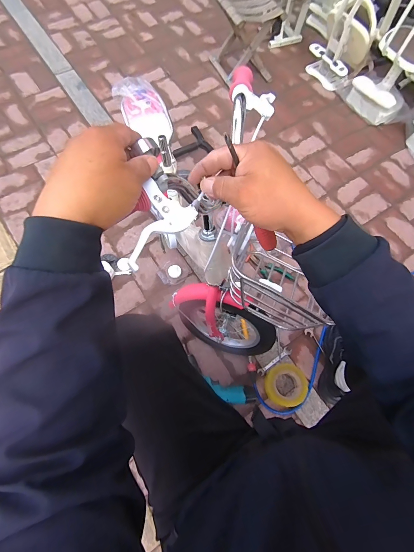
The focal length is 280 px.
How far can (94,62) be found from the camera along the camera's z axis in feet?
4.954

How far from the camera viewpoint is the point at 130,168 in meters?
0.273

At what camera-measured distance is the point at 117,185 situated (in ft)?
0.842

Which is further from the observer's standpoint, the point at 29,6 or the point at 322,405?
the point at 29,6

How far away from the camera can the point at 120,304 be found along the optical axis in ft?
3.323

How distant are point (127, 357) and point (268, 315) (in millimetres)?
300

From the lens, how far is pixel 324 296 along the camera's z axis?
0.315 meters

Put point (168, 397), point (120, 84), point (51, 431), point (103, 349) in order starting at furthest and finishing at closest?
point (120, 84)
point (168, 397)
point (103, 349)
point (51, 431)

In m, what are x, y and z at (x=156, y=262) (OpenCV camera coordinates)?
(-0.194, -0.051, 1.090)

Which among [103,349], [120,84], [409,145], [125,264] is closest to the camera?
[103,349]

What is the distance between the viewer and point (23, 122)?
4.369ft

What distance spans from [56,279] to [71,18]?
7.219ft

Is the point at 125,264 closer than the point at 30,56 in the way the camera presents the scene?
Yes

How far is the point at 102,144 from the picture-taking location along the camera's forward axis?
0.252 metres

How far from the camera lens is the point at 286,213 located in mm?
284

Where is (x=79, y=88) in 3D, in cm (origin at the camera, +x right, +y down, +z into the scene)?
(-64.5, -95.1, 142.9)

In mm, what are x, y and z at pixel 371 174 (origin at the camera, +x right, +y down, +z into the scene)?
(751, -463, 1286)

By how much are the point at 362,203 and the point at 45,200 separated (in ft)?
4.193

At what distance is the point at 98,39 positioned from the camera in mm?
1609

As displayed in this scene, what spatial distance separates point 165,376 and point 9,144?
138.4 centimetres

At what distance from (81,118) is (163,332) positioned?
1.321m

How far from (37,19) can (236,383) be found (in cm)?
223.9

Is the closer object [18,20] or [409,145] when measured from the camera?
[409,145]
